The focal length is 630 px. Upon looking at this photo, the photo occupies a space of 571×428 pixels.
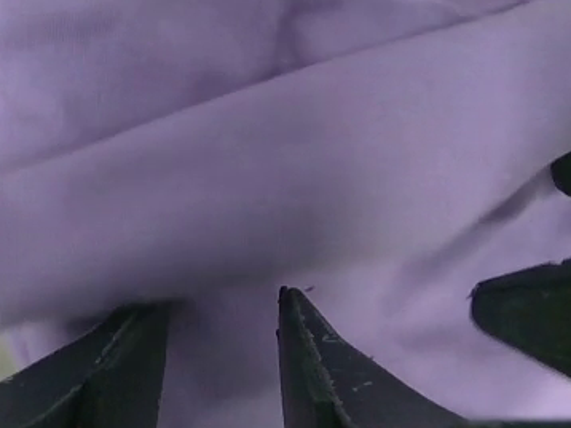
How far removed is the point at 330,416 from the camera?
7.8 centimetres

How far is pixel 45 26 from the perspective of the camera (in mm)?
143

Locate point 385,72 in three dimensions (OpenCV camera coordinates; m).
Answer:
(0.025, -0.036, 0.161)

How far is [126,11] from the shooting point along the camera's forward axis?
0.486 ft

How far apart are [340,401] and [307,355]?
2.0 cm

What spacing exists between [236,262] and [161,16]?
0.205ft

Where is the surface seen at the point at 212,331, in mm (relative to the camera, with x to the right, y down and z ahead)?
(-20, 32, 167)

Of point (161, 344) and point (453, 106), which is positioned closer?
point (161, 344)

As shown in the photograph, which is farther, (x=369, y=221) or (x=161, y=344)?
(x=369, y=221)

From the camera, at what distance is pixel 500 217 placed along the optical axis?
0.683 feet

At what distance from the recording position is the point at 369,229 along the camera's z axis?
0.158m

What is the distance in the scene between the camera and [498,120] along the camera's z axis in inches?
6.29

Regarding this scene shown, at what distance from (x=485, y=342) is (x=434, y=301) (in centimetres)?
2.5

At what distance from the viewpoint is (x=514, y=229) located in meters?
0.213

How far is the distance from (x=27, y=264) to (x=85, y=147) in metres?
0.030

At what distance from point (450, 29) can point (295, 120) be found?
50 mm

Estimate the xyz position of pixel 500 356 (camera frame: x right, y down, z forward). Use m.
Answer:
(0.073, 0.049, 0.215)

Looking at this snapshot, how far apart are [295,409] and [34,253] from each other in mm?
65

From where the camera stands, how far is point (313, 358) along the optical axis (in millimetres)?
100

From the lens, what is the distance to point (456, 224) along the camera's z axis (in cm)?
16.5
